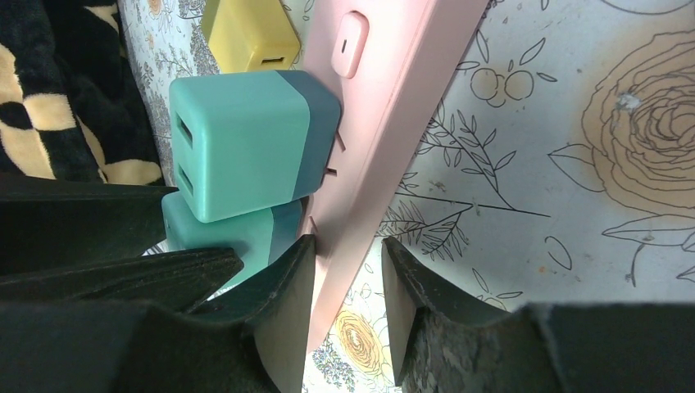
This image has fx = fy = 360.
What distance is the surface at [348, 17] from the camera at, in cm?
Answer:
10.0
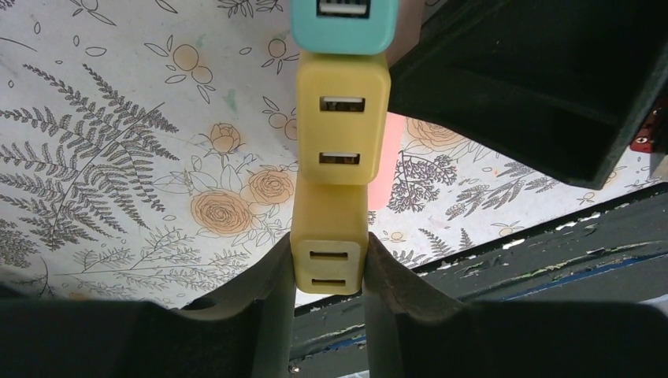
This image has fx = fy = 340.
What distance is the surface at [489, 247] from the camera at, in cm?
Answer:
23.8
